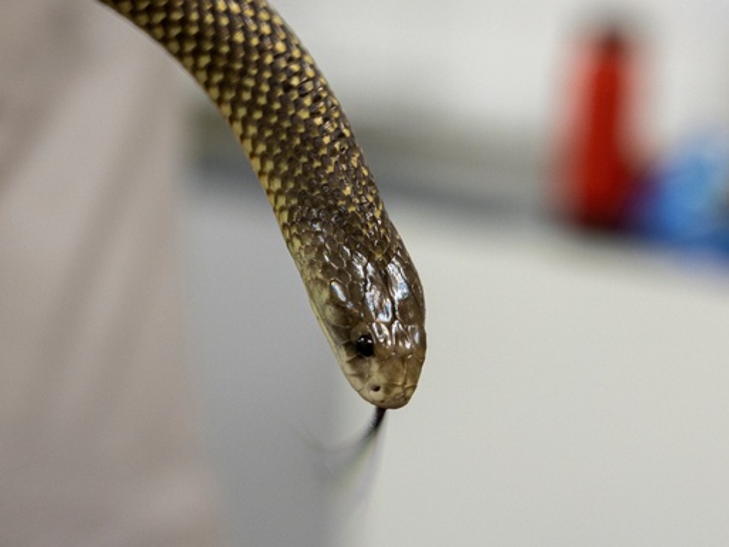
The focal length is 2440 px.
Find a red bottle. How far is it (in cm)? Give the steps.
Pixel: (600, 135)
Edges: (593, 229), (608, 24)
Size in the image = √((608 - 593)² + (229 - 24)²) = 206 px
Real size ≈ 24.0 cm
Distance = focal length × real size / size in the image = 2440 × 24.0 / 206 = 284.3 cm
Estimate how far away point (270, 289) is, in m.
3.071
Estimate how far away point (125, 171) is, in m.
1.943
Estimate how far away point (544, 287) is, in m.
2.759
